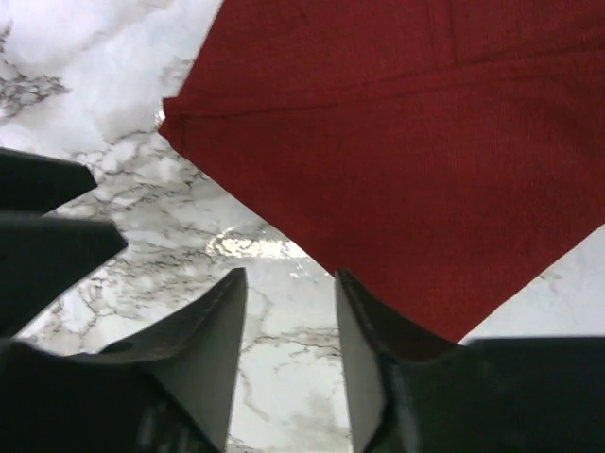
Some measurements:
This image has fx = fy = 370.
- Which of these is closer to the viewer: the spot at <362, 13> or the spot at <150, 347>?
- The spot at <150, 347>
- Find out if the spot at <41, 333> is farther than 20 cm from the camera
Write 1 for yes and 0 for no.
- 1
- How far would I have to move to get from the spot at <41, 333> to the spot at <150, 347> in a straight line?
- About 33.4 cm
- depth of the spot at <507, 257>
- About 19.5 cm
